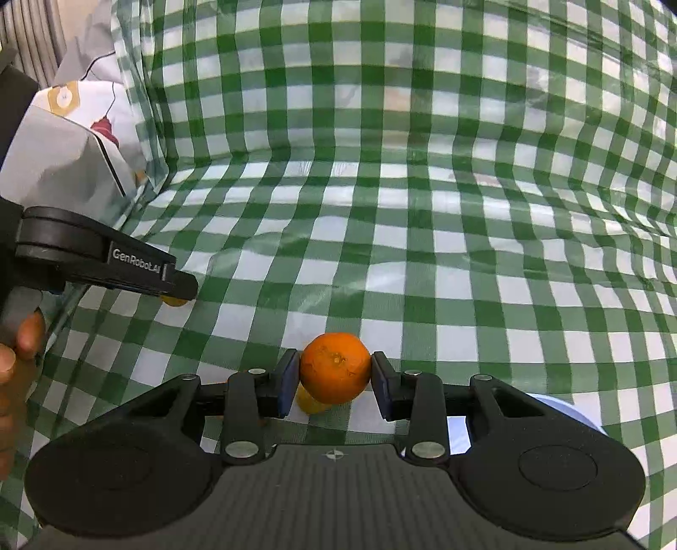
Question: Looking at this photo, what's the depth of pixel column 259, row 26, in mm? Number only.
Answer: 284

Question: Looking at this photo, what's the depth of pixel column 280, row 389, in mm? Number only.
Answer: 94

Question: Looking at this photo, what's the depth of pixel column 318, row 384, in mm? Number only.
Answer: 130

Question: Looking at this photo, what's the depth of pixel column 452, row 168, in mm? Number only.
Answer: 370

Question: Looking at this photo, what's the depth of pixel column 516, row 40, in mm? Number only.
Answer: 251

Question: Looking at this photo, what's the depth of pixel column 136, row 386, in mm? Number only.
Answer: 212

